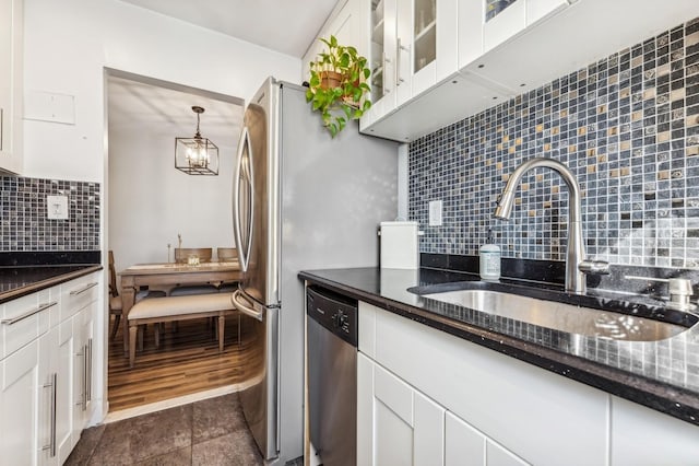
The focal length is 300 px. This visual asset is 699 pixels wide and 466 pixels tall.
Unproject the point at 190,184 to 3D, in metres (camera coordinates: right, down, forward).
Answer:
(-2.47, -0.76, 4.71)

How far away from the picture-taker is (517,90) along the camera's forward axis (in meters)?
1.15

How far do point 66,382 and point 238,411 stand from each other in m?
0.89

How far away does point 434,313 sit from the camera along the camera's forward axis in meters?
0.67

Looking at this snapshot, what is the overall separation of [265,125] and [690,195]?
1.47 m

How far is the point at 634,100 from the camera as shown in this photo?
877mm

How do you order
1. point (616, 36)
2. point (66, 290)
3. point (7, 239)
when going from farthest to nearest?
point (7, 239)
point (66, 290)
point (616, 36)

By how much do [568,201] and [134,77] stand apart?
2.42 meters

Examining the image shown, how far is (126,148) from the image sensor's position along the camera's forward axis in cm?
436

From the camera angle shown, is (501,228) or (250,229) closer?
(501,228)

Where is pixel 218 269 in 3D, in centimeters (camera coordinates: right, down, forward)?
(-130, 36, 302)

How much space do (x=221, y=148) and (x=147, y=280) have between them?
279cm

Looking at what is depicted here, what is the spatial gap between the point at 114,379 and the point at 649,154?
3.23 m

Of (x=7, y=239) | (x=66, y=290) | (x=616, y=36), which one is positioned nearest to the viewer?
(x=616, y=36)

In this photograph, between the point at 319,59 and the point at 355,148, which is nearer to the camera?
the point at 355,148

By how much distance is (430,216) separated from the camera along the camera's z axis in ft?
5.36

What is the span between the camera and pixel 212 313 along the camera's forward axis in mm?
2760

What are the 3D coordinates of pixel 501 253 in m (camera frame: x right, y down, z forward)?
(0.63, 0.08, 1.26)

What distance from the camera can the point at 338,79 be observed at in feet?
4.73

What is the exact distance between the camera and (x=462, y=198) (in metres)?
1.46

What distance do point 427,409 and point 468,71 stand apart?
1.01 meters

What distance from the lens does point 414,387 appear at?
75 cm
